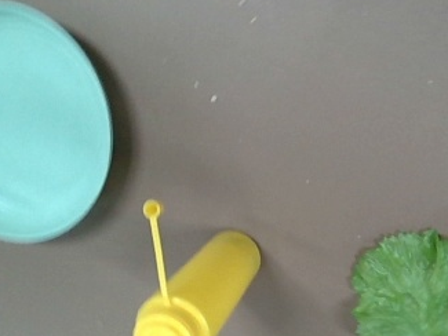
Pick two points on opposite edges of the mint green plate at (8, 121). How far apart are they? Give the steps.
Actual span ≈ 20.1 cm
Opposite edges: (8, 2), (8, 240)
Span in the image = 240 − 2 = 238 px
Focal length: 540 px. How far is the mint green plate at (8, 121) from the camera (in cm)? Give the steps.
Distance = focal length × actual span / span in the image = 540 × 20.1 / 238 = 45.6 cm
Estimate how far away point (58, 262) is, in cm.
49.5
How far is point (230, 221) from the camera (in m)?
0.45
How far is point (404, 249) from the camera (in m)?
0.42
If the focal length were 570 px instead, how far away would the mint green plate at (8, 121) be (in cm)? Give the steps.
Distance = focal length × actual span / span in the image = 570 × 20.1 / 238 = 48.1 cm
